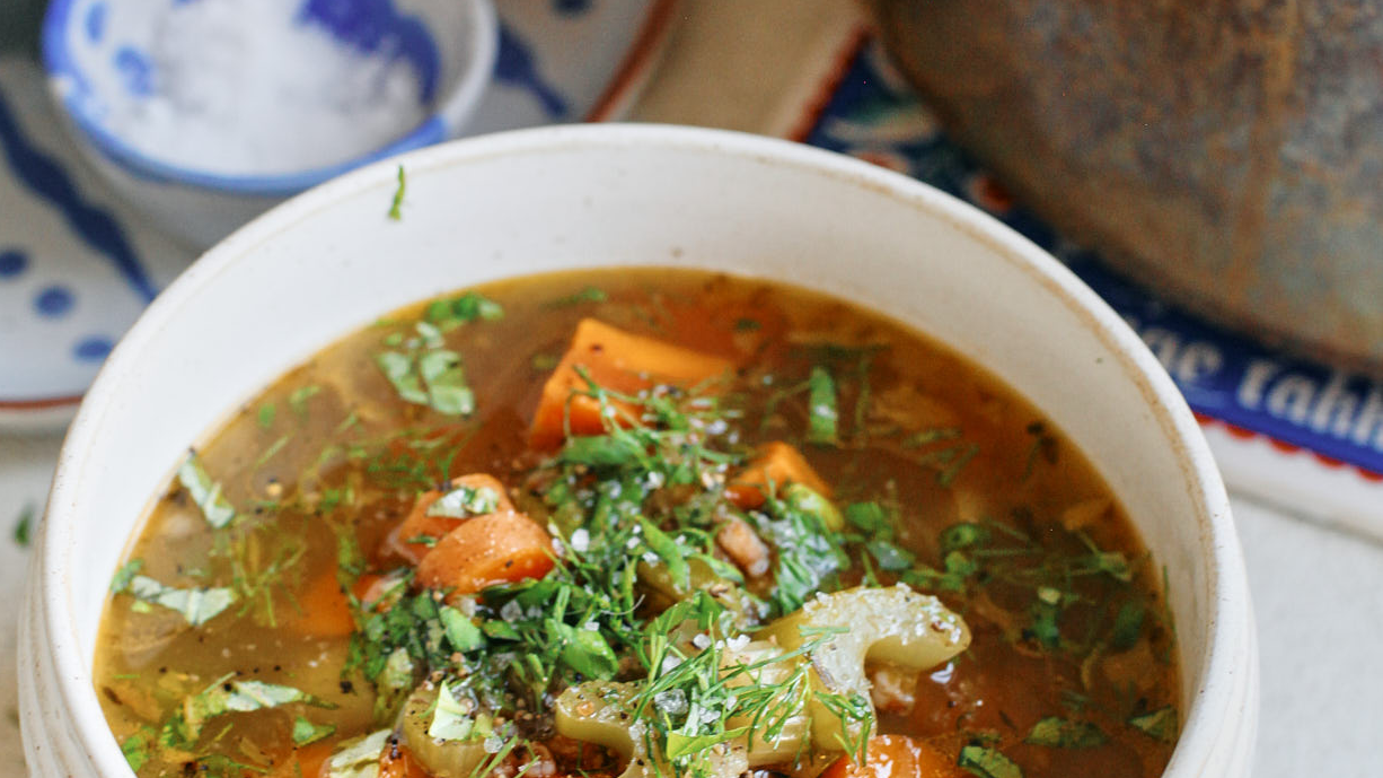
Is the bowl of soup at (x=641, y=672) more remote from the camera than the blue and white small bowl at (x=264, y=53)?
1) No 2) Yes
Answer:
1
Quick one: how much further out is the point at (x=367, y=78) than the point at (x=1020, y=746)?
1) 0.155m 2) 0.078m
Answer:
1
How far away does the point at (x=577, y=545) sit from the point where this was shot?
1) 0.454m 2) 0.975m
Answer:
1
How far back from the lens is the point at (x=926, y=596)?
1) 0.251m 2) 0.829m 3) 0.456m
Answer:
3
If I drew a straight line from the bowl of soup at (x=641, y=672) to the blue and white small bowl at (x=264, y=53), how long would it be?
1) 0.044m 2) 0.095m 3) 0.020m 4) 0.206m
Answer:
4
Could you work out the distance between the point at (x=577, y=545) and the point at (x=367, y=78)?
1) 0.367m 2) 0.771m 3) 1.620m 4) 0.174m
Answer:
4
